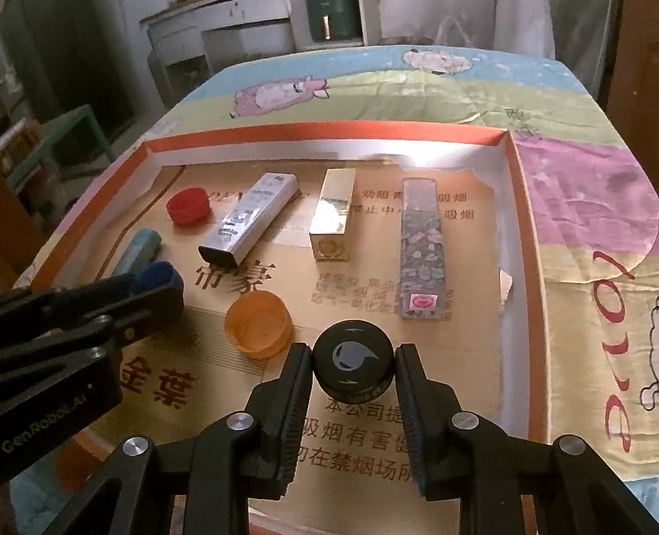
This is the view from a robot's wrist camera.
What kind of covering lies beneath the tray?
It is a colorful cloth in pastel bands with cartoon animals printed on it.
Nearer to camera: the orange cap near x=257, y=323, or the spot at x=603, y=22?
orange cap near x=257, y=323
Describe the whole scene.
A robot gripper holds a round black cap above an orange-rimmed tray lined with brown paper printed with Chinese characters. In the tray are several colored caps and a few slim boxes, and a second gripper reaches in from the left. The tray sits on a colorful cartoon-print cloth, with furniture in the background.
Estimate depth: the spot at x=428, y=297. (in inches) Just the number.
5.6
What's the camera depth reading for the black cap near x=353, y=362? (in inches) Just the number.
4.6
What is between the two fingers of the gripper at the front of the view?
A round black cap
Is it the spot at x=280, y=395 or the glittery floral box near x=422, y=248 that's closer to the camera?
spot at x=280, y=395
